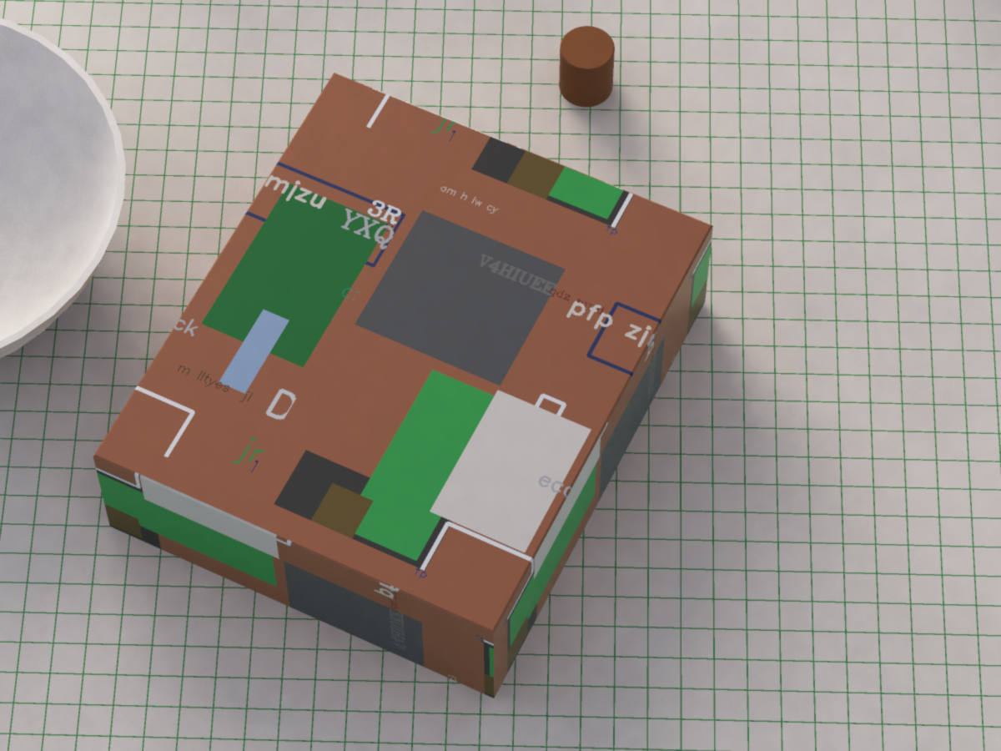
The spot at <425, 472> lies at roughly 118 cm from the camera.
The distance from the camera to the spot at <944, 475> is 125 cm.
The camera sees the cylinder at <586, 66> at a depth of 132 cm.
